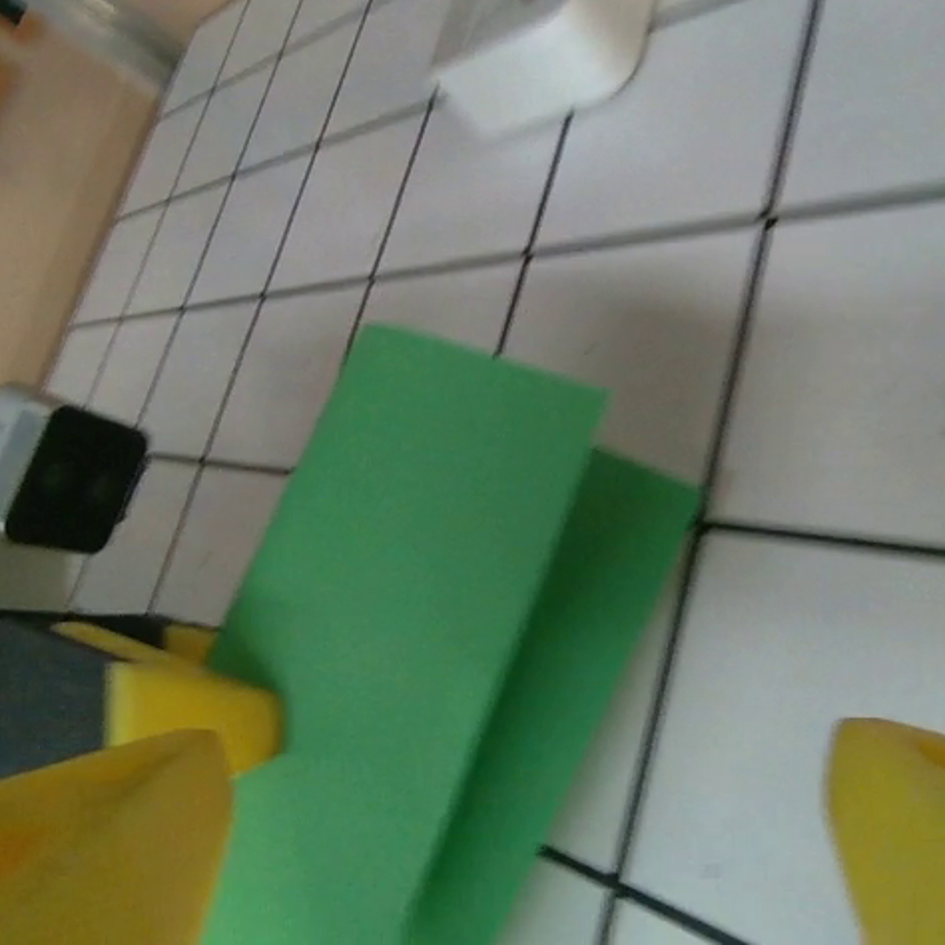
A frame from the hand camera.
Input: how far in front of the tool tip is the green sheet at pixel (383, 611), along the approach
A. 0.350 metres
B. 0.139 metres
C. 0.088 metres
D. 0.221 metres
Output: C.
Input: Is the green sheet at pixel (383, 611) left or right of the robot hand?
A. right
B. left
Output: B.
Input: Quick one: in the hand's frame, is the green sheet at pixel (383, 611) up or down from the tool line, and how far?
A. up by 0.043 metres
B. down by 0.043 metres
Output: B.
